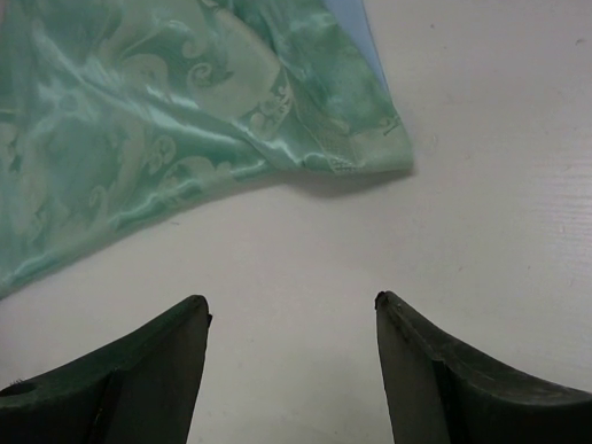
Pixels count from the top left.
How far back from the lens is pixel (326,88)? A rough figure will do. 10 inches.
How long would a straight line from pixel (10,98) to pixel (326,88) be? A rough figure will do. 16 inches.
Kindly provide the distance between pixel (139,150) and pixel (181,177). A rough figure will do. 3 inches.
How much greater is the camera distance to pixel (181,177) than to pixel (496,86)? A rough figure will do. 4 inches.
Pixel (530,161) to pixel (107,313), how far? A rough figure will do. 13 inches.
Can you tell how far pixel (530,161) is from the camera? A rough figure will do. 8 inches.
